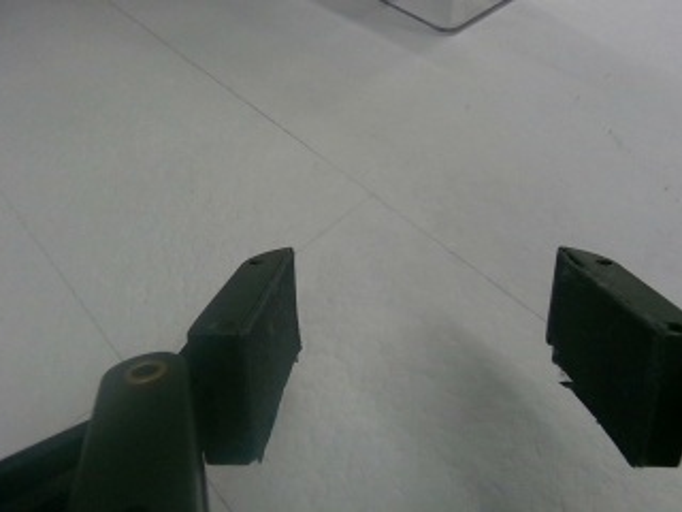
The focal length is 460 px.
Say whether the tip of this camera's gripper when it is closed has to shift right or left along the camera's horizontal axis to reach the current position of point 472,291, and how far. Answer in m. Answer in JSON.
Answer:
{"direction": "right", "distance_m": 0.021}

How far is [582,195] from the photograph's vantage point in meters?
0.16

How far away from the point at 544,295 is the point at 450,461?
0.06m

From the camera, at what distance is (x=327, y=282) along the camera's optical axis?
146 mm

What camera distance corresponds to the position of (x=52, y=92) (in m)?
0.21

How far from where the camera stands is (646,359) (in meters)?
0.07

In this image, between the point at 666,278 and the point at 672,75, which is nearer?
the point at 666,278

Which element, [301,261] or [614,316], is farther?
[301,261]

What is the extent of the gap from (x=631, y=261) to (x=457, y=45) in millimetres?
129

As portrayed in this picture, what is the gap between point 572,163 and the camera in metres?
0.17

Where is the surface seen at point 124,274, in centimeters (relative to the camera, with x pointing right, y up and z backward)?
(-6.9, -0.6, -15.5)

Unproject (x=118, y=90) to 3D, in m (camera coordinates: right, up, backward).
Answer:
(-0.097, 0.072, -0.211)

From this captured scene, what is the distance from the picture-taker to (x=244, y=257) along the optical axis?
0.507ft

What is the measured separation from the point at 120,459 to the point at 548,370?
0.11 m

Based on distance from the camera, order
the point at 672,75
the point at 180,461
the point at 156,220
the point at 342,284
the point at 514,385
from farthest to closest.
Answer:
1. the point at 672,75
2. the point at 156,220
3. the point at 342,284
4. the point at 514,385
5. the point at 180,461

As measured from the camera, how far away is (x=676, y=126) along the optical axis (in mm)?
172

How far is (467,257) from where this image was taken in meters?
0.15

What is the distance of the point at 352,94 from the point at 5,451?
165 millimetres

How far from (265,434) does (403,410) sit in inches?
2.14

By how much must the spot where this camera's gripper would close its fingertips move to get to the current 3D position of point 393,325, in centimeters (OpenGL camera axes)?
(-0.4, -1.4, -2.5)

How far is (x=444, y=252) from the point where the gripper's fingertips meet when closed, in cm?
4.1

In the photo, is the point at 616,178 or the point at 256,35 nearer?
the point at 616,178

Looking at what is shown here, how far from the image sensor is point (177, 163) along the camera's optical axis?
0.18 metres

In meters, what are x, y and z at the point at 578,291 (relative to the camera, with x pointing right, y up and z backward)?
(0.045, -0.007, -0.084)

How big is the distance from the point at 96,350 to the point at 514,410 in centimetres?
11.9

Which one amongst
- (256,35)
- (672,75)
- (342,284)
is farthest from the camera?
(256,35)

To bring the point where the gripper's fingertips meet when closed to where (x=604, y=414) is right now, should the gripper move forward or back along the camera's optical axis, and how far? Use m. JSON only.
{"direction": "back", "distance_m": 0.035}
